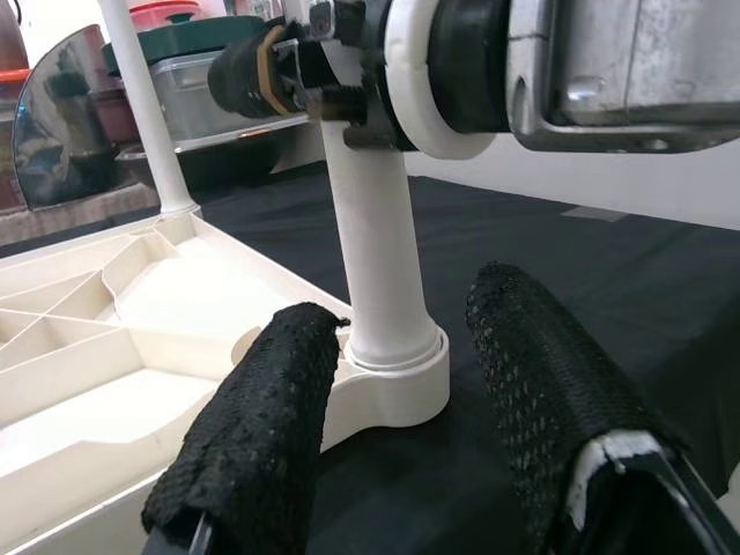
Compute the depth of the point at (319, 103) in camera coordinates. 0.147 m
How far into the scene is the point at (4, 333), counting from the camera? 0.386 m
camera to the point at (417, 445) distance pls 0.229 m
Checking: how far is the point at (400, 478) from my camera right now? 0.213 m
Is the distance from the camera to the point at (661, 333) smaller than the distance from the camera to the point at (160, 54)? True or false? True
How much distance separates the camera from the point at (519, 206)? 0.557 m
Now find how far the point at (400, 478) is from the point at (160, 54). 0.807 m
